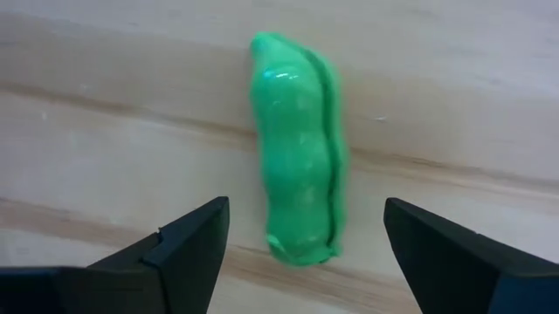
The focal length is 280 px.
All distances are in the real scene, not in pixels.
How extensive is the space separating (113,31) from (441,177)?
155 millimetres

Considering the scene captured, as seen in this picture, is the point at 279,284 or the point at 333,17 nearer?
the point at 333,17

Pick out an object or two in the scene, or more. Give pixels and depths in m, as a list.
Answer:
- green pea pod [299, 148]: 0.103 m

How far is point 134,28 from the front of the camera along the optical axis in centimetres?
11.6

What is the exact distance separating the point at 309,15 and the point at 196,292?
0.343 feet

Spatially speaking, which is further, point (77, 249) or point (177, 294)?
point (77, 249)

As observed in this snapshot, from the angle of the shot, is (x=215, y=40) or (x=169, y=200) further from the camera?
(x=169, y=200)

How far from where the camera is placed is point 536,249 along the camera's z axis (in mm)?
133

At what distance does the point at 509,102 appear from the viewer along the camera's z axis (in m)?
0.114

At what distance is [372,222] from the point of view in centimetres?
13.5

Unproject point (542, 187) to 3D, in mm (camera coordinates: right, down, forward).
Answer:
(116, 12, 124)

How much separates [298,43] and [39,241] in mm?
169

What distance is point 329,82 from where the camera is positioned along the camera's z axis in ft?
0.361

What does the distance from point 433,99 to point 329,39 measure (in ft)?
0.163

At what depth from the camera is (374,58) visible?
0.371ft

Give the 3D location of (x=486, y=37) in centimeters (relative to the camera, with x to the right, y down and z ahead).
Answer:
(7.9, -4.8, 10.8)

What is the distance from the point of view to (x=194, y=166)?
13.2 cm

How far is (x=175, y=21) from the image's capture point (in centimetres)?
11.4
